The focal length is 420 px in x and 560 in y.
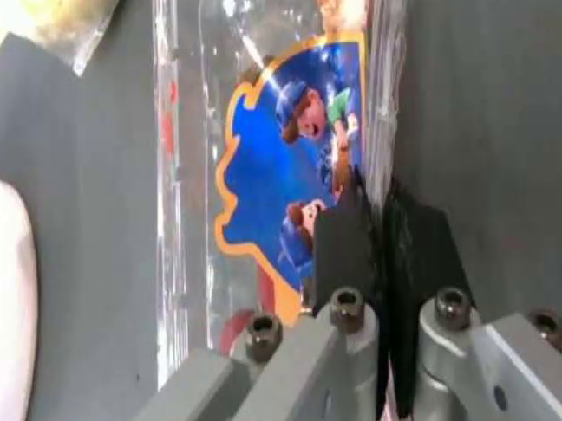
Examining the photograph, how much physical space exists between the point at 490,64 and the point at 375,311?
7.0cm

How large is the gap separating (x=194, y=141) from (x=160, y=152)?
0.077ft

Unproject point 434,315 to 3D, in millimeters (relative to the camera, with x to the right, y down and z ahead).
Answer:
(34, 17, 89)

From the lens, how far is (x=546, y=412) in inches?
2.44

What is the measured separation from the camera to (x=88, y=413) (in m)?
0.25

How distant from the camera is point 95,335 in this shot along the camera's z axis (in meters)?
0.25

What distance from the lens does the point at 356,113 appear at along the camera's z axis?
0.14 metres

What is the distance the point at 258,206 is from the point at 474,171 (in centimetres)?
8.1

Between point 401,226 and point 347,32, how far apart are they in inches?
2.47

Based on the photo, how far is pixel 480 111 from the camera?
0.12 m

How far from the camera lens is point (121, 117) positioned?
0.845ft

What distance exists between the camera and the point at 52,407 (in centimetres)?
27.8

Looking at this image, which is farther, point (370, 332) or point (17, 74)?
point (17, 74)

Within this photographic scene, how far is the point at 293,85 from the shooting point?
16.1 centimetres

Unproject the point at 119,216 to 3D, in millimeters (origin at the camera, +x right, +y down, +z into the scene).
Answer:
(-88, 2, 248)

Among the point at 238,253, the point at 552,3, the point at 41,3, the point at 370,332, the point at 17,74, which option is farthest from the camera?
the point at 17,74

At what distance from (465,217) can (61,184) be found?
26.9cm

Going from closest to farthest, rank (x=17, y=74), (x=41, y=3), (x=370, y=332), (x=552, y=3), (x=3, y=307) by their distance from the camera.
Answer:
(x=370, y=332) < (x=552, y=3) < (x=41, y=3) < (x=3, y=307) < (x=17, y=74)

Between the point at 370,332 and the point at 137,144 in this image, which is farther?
the point at 137,144

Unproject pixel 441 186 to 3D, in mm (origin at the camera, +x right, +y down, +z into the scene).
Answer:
(50, -6, 127)

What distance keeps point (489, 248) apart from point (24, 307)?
0.972 ft

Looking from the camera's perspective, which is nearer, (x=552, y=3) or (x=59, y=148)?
(x=552, y=3)

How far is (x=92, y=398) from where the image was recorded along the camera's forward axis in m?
0.25
